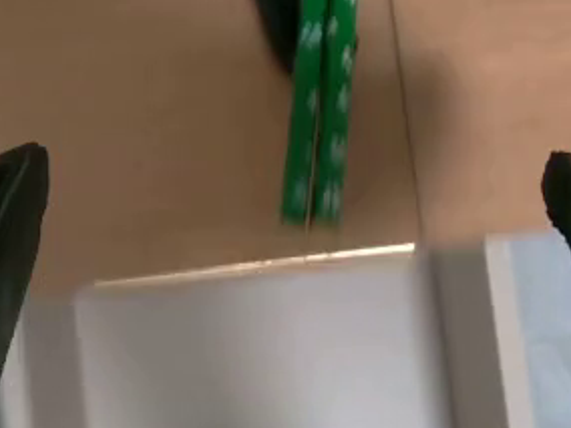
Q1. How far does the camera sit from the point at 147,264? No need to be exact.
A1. 18 centimetres

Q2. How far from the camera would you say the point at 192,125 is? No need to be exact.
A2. 18 centimetres

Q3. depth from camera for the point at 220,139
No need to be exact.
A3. 18 centimetres

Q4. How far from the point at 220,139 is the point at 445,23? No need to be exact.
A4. 7 centimetres

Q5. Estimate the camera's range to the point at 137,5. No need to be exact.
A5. 18 centimetres

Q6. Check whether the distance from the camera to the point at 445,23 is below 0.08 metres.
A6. no

